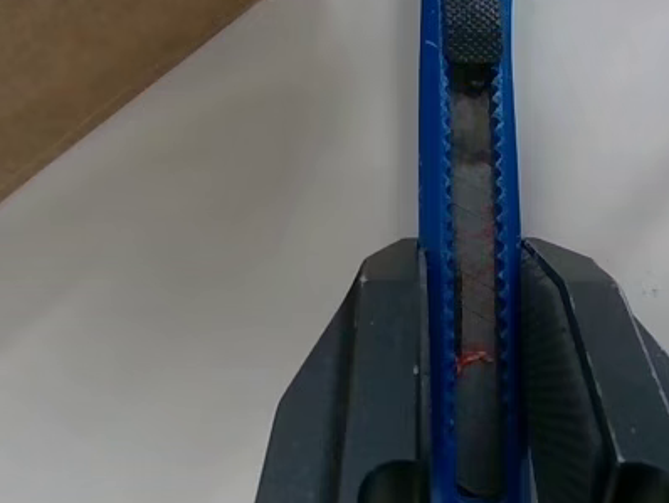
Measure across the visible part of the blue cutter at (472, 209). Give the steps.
Physical span: about 1.4 cm
Endpoints: (419, 211), (519, 208)
Apparent span = sqrt((519 - 419)^2 + (211 - 208)^2) = 100 px
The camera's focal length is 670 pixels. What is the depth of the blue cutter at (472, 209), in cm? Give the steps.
Distance = focal length * physical span / apparent span = 670 * 1.4 / 100 = 9.4 cm
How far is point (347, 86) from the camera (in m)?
0.118
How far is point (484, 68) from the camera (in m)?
0.105
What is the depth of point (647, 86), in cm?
11.5
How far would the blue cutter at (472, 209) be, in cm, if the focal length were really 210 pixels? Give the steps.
Distance = focal length * physical span / apparent span = 210 * 1.4 / 100 = 2.9 cm
